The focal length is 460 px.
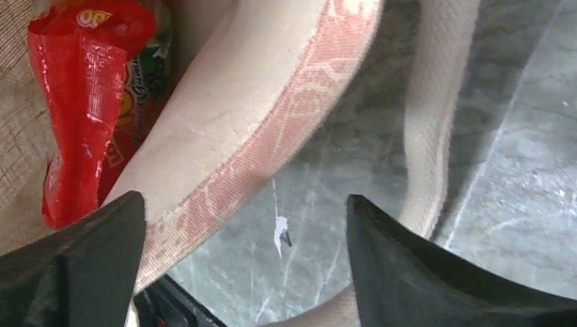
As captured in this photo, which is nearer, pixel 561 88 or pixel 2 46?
pixel 561 88

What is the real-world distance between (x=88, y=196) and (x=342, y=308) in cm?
14.7

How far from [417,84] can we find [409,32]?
0.02m

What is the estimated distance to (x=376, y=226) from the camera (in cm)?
11.1

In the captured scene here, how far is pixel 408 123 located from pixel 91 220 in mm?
136

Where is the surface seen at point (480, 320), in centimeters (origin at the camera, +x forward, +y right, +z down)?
(5.8, 2.3, 1.9)

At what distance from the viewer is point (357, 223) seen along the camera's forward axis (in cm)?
12.9

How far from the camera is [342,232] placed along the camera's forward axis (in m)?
0.26

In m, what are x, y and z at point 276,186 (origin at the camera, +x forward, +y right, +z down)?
(0.294, -0.008, 0.014)

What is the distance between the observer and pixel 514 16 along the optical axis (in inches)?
6.20

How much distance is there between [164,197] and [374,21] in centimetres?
9.9

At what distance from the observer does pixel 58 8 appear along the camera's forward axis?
23.7 centimetres

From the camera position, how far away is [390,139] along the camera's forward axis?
214 mm

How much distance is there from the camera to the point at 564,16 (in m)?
0.15

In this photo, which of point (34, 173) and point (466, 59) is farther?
point (34, 173)

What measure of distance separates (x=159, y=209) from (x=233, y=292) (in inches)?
9.17

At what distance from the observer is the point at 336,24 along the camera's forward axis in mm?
127

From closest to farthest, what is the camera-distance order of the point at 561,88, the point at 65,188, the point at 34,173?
the point at 561,88, the point at 65,188, the point at 34,173

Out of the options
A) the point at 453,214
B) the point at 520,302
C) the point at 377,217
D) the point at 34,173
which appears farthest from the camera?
the point at 34,173

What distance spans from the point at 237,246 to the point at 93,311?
25.6 cm

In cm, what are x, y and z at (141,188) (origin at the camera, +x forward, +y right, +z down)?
(19.6, -6.3, 1.1)

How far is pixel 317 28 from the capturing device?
0.436 feet
